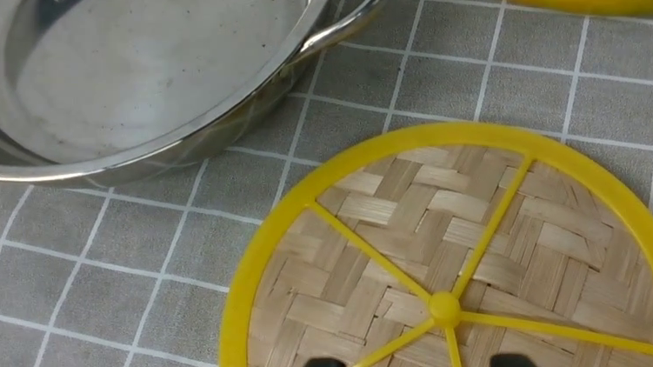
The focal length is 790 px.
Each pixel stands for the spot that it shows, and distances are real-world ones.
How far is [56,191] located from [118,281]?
0.08 m

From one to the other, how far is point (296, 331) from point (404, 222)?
7.5 centimetres

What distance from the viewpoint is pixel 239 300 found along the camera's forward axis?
399mm

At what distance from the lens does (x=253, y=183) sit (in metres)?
0.45

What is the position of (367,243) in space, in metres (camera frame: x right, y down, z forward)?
(0.020, 0.030, 0.389)

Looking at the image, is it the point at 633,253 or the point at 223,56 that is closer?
the point at 633,253

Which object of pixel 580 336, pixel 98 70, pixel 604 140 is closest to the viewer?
pixel 580 336

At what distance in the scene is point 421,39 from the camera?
46.9 cm

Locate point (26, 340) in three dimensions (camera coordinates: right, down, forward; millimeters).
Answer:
(-162, 85, 440)

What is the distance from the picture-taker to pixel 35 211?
0.48 meters

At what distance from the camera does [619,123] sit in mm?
415

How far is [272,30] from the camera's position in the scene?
1.599 feet

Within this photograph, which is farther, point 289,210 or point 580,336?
point 289,210

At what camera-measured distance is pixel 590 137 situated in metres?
0.41

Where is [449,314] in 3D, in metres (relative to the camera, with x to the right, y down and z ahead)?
(0.055, 0.058, 0.346)

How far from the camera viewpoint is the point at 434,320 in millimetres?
349

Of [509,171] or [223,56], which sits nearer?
[509,171]

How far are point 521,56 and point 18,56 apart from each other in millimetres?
317

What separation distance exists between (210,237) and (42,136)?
12.9 cm

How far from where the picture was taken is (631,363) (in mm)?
339

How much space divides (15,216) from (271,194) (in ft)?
0.51

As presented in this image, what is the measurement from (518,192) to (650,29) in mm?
135

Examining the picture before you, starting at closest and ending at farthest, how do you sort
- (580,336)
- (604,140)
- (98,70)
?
(580,336)
(604,140)
(98,70)
